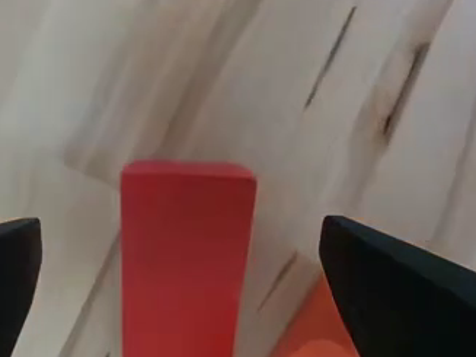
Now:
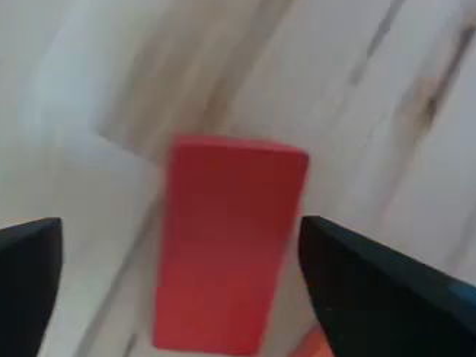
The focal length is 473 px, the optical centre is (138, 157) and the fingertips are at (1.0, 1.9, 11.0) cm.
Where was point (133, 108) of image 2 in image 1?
[95, 136]
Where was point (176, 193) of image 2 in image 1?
[130, 219]
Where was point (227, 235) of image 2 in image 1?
[183, 258]
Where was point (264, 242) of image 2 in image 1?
[224, 263]
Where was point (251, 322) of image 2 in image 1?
[219, 342]
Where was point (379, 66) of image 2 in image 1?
[331, 85]
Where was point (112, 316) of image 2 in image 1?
[85, 338]
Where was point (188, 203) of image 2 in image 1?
[144, 228]
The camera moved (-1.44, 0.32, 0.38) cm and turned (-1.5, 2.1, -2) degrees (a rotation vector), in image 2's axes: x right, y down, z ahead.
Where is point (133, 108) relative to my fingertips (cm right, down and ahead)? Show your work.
In image 1: (95, 136)
Lens distortion: small
Corrected for the turn = (95, 136) rotated by (1.5, -2.1, 2) degrees = (78, 122)
Parallax in x = 78 - 133 = -55 px
Pixels from centre = 78 - 138 = -60 px
Depth = (focal length * move right - pixels from centre * move ahead) / parallax = (473 * (-1.44) - (-60) * 0.38) / (-55) = (-681.12 - (-22.8)) / (-55) = -658.32 / (-55) = 12.0 cm
Right of the camera = (x - centre x) * depth / focal length = (133 - 138) * 12.0 / 473 = -0.1 cm
Down from the camera = (y - centre y) * depth / focal length = (108 - 157) * 12.0 / 473 = -1.2 cm
Offset = (right, down, depth) - fingertips = (-0.1, -1.2, 12.0) - (1.0, 1.9, 11.0) = (-1.1, -3.1, 1.0) cm
If I closed now, would that point be between the fingertips? no
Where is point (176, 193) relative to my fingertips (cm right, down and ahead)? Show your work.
In image 1: (130, 219)
Lens distortion: small
Corrected for the turn = (130, 219) rotated by (1.5, -2.1, 2) degrees = (111, 206)
Parallax in x = 111 - 176 = -65 px
Pixels from centre = 111 - 138 = -27 px
Depth = (focal length * move right - pixels from centre * move ahead) / parallax = (473 * (-1.44) - (-27) * 0.38) / (-65) = (-681.12 - (-10.26)) / (-65) = -670.86 / (-65) = 10.3 cm
Right of the camera = (x - centre x) * depth / focal length = (176 - 138) * 10.3 / 473 = 0.8 cm
Down from the camera = (y - centre y) * depth / focal length = (193 - 157) * 10.3 / 473 = 0.8 cm
Offset = (right, down, depth) - fingertips = (0.8, 0.8, 10.3) - (1.0, 1.9, 11.0) = (-0.2, -1.1, -0.7) cm
If I closed now, would that point be between the fingertips? maybe
